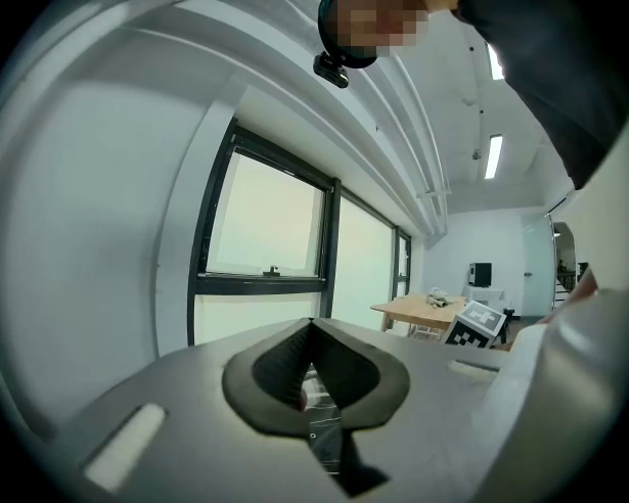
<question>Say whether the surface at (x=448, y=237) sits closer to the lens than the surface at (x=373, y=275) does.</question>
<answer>no</answer>
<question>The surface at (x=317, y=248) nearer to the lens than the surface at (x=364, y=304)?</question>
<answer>yes</answer>
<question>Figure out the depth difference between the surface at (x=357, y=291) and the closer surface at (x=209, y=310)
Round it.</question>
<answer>around 3 ft</answer>
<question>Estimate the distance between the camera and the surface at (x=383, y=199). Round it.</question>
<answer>around 5 ft</answer>
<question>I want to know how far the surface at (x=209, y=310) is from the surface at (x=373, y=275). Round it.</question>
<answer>around 6 ft</answer>
